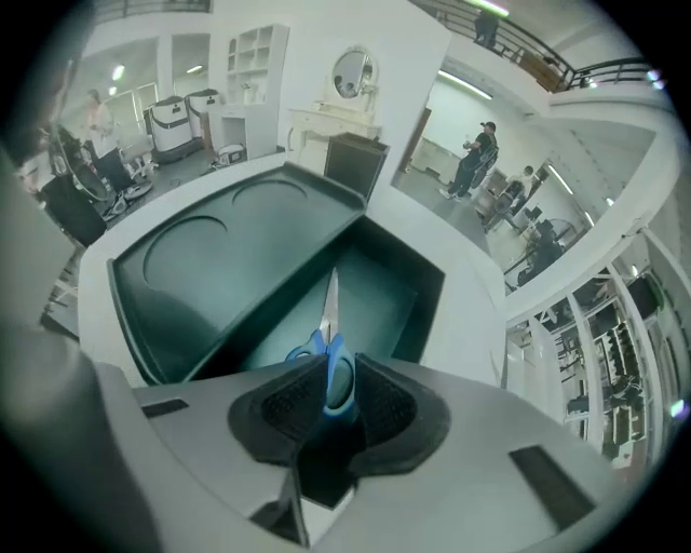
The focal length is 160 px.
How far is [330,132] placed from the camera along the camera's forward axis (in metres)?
1.36

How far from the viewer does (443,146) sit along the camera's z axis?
2847mm

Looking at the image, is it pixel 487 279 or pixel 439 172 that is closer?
pixel 487 279

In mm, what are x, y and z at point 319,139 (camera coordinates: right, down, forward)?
(-282, -1566, 1596)

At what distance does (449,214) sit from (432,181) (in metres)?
1.32

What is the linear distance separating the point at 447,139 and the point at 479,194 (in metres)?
1.53

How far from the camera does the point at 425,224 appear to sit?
1.178 ft

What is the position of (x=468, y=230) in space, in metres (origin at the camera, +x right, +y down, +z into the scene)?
(1.963, -0.662, 2.148)

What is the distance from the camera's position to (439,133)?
2675 mm

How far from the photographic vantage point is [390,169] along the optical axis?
1.76 metres

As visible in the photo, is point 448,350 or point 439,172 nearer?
point 448,350

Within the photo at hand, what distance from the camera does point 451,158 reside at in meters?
2.83

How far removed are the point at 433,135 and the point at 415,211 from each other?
4.24 metres

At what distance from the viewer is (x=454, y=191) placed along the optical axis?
2.74m

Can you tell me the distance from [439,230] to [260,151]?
2734mm

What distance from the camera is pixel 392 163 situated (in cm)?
170.0
